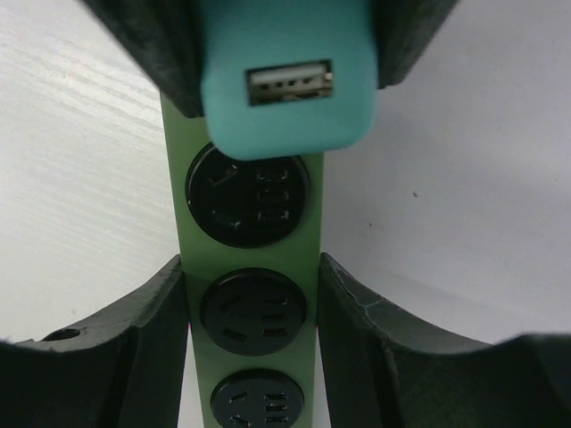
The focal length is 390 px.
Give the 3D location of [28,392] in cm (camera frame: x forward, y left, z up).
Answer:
(4.3, 3.0, -2.1)

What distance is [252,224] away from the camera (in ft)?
0.36

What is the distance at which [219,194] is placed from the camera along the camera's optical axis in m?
0.11

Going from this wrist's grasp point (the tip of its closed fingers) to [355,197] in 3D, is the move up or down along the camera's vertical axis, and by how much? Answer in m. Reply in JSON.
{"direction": "up", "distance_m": 0.024}

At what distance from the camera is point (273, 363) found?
14.1 cm

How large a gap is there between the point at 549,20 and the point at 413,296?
4.34 inches

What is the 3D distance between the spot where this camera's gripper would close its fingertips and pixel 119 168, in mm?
64

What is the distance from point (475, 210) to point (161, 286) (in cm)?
12.2

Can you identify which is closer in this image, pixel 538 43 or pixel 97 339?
pixel 97 339

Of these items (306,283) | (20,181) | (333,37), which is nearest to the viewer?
(333,37)

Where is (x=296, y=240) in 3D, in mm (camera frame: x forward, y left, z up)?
(119, -3, -8)

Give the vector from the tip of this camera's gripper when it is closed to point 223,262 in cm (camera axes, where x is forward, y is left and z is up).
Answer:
(-2.8, 0.7, 0.2)

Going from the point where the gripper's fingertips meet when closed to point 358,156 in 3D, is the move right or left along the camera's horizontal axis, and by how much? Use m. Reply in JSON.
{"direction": "right", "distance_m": 0.040}

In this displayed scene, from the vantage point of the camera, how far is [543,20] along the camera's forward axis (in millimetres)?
131

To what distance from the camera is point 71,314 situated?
177 millimetres

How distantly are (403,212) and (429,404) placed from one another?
0.11m

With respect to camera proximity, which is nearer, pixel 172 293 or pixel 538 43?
pixel 172 293

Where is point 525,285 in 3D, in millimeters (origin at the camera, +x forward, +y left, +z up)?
(168, -100, -30)

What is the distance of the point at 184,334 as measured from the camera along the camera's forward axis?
0.12 meters

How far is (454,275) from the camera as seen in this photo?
0.547 ft

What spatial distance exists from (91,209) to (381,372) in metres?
0.14

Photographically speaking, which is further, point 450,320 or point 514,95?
point 450,320

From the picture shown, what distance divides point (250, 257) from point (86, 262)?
0.09 meters

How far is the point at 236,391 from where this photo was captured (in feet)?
0.46

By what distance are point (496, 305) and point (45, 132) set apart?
0.20 meters

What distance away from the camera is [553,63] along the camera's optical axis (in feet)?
0.45

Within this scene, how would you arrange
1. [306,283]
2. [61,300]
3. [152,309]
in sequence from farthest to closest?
[61,300] > [306,283] > [152,309]
